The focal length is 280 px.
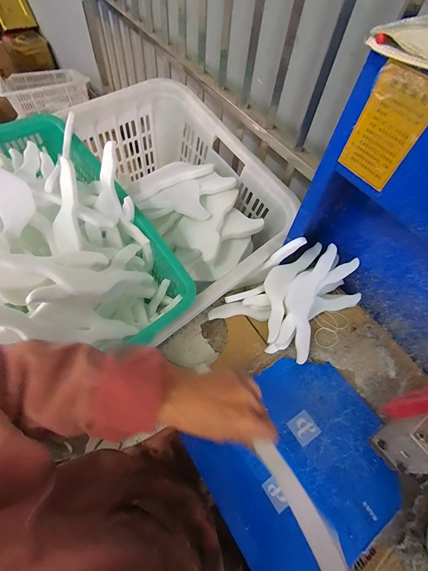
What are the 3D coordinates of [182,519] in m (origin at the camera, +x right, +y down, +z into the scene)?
(-0.053, 0.386, 0.461)

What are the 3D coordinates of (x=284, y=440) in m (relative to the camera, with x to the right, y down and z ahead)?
(0.128, 0.282, 0.507)

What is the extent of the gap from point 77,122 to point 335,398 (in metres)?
0.853

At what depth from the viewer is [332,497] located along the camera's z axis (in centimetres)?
46.4

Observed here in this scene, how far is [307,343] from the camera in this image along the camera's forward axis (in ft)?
1.817

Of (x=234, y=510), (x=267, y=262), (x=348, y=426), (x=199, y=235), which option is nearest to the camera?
(x=234, y=510)

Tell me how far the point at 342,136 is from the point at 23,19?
2310 mm

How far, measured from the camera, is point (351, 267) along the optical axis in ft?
1.949

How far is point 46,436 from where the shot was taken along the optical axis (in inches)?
30.06

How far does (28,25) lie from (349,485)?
269.6cm

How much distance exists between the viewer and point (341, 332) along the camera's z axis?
622 mm

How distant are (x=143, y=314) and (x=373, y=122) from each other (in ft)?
1.634

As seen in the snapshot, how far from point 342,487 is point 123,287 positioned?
517 mm

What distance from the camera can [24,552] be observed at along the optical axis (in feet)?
0.645

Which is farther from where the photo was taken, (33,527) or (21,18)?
(21,18)

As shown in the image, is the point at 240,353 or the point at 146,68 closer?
the point at 240,353

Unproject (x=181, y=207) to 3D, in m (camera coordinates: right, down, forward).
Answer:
(-0.083, -0.202, 0.719)

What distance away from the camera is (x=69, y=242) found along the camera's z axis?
489mm

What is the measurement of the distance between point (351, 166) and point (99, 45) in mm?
1326

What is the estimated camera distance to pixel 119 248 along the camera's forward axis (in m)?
0.586

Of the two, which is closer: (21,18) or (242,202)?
(242,202)

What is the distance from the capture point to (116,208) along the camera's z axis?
1.846 feet

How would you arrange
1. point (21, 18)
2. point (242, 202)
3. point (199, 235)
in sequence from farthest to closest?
point (21, 18) → point (242, 202) → point (199, 235)
